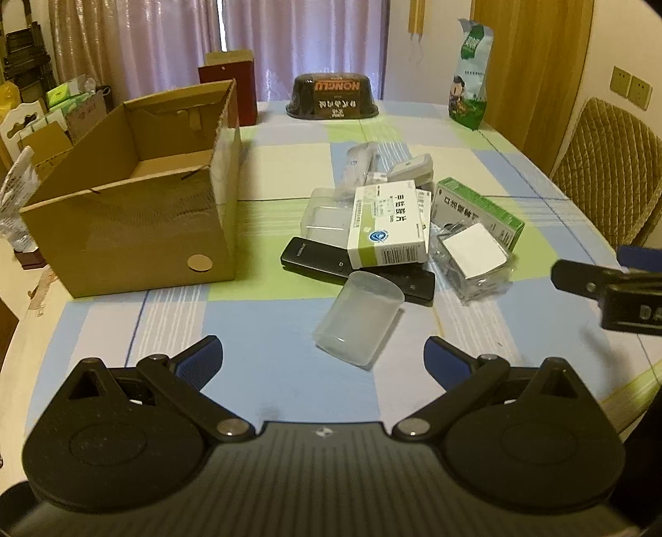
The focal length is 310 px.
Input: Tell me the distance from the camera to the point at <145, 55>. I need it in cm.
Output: 112.0 centimeters
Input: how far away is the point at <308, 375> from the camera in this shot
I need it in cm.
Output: 23.7 centimeters
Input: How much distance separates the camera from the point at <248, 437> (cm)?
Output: 5.8 centimeters
